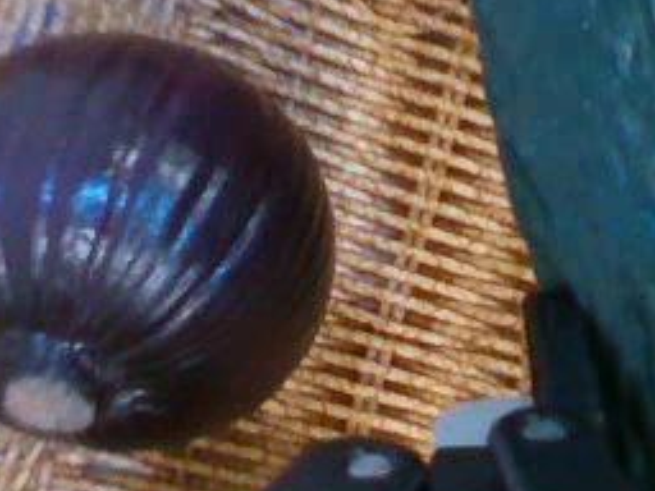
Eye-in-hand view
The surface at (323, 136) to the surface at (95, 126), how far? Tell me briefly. ~79 millimetres
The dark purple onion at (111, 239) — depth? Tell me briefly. About 255 millimetres.
